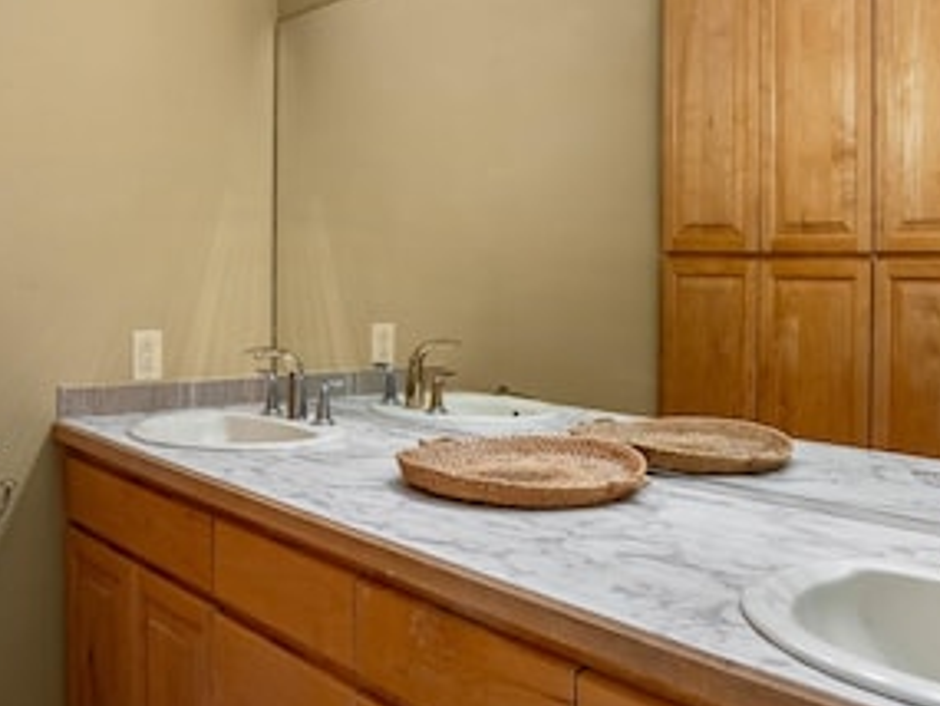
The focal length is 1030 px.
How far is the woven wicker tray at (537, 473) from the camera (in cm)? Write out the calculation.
Opposite edges: (398, 473), (647, 473)
Real size ≈ 38.6 cm
Size in pixels = 647 - 398 = 249 px
Distance from the camera = focal length * real size / size in pixels = 1030 * 38.6 / 249 = 159.7 cm
